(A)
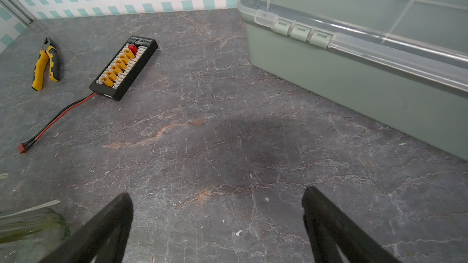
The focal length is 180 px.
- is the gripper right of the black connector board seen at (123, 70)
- yep
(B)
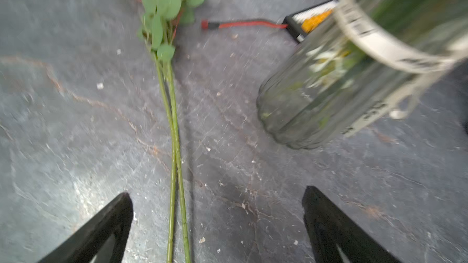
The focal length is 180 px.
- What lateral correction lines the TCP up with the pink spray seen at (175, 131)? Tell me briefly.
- 2.0 inches to the left, approximately.
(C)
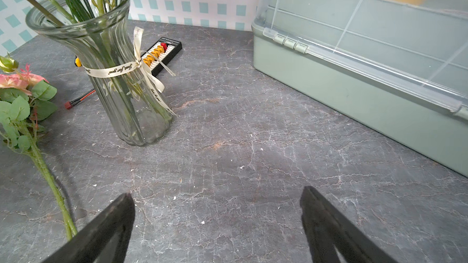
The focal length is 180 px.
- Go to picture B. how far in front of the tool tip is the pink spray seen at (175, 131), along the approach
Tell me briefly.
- Something like 4.9 inches.
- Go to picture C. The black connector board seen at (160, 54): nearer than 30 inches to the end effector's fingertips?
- yep
